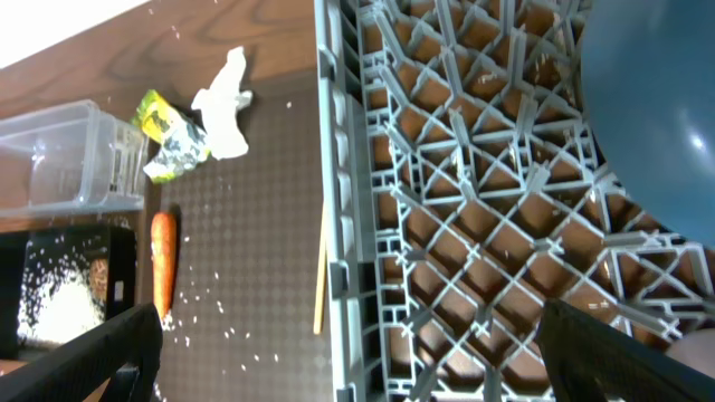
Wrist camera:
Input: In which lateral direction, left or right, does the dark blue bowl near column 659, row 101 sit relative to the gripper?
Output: right
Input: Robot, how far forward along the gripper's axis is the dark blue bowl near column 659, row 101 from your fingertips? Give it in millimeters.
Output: roughly 117 mm
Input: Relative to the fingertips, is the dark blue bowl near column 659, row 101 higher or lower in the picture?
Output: higher
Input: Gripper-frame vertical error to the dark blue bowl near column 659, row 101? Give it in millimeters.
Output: 41 mm up
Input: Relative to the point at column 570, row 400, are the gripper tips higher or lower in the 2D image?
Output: higher
